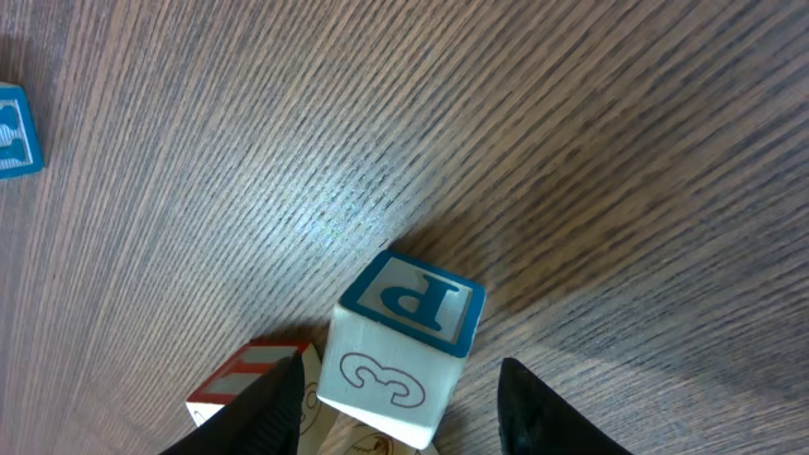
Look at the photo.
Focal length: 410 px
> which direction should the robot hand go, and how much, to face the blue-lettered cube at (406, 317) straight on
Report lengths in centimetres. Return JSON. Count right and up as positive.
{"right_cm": 0.1, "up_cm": 1.8}
